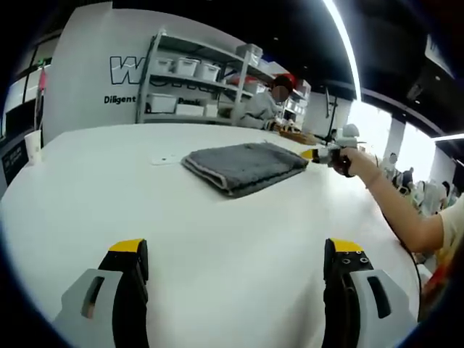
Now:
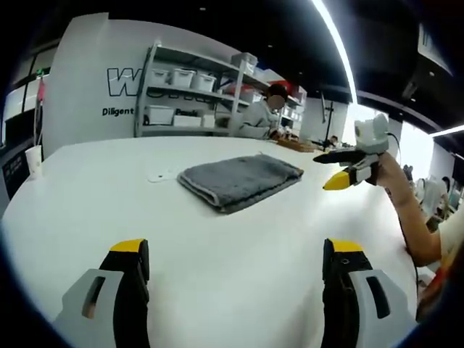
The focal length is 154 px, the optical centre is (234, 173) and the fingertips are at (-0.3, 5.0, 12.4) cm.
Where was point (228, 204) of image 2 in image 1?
[236, 188]
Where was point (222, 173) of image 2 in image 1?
[229, 158]
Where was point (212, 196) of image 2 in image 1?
[219, 179]
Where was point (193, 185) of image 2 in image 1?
[199, 168]
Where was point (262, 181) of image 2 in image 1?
[269, 168]
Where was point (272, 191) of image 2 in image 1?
[279, 178]
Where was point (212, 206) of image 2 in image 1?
[219, 190]
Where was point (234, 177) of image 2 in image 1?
[241, 162]
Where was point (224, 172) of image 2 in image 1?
[230, 156]
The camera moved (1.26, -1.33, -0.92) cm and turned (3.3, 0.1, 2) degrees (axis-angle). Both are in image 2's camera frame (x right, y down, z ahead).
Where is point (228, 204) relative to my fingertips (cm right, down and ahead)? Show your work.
Same point in image 1: (236, 188)
Lens distortion: small
Corrected for the turn = (236, 188) rotated by (-3.3, -0.1, -2) degrees = (236, 197)
Shift in x = 236 − 228 = 8 px, too small to triangulate
Depth ≈ 24.7 cm
Right of the camera = (x − centre x) × depth / focal length = (228 − 234) × 24.7 / 154 = -1.0 cm
Down from the camera = (y − centre y) × depth / focal length = (204 − 173) × 24.7 / 154 = 5.0 cm
Offset = (right, down, depth) − fingertips = (-1.0, 5.0, 24.7) − (-0.3, 5.0, 12.4) = (-0.7, 0.0, 12.3) cm
Between the fingers? no
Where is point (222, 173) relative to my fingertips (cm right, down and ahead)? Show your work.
Same point in image 1: (229, 158)
Lens distortion: small
Corrected for the turn = (229, 158) rotated by (-3.3, -0.1, -2) degrees = (228, 167)
Shift in x = 228 − 222 = 6 px, too small to triangulate
Depth ≈ 33.1 cm
Right of the camera = (x − centre x) × depth / focal length = (222 − 234) × 33.1 / 154 = -2.6 cm
Down from the camera = (y − centre y) × depth / focal length = (173 − 173) × 33.1 / 154 = 0.0 cm
Offset = (right, down, depth) − fingertips = (-2.6, 0.0, 33.1) − (-0.3, 5.0, 12.4) = (-2.3, -5.0, 20.7) cm
Between the fingers? no
